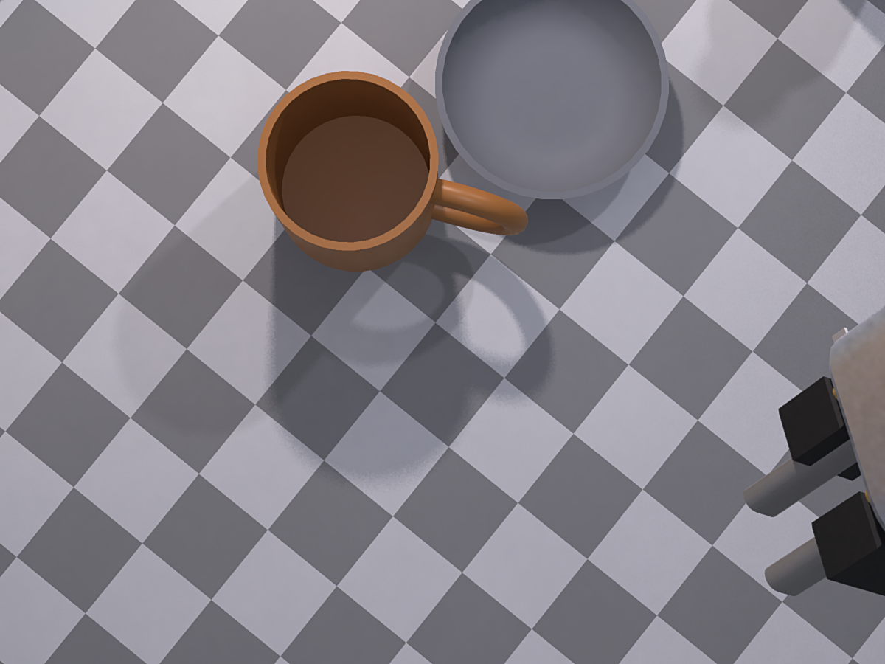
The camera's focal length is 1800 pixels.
distance from the mug at pixel (364,174) to the bowl at pixel (552,92) is roughly 8.3 centimetres
In camera coordinates, the bowl at pixel (552,92) has a depth of 72.8 centimetres.
The direct distance between the spot at pixel (425,454) and the spot at pixel (560,189) works out to 11.8 centimetres.
The spot at pixel (742,539) and the spot at pixel (403,127) are 21.3 centimetres apart.
The spot at pixel (278,160) sits 69.7 centimetres from the camera.
The spot at pixel (566,21) appears at a camera distance of 72.8 centimetres.
From where the picture was taken, the spot at pixel (742,539) is about 72.0 centimetres away.
The mug at pixel (364,174) appears at a camera distance of 72.5 centimetres.
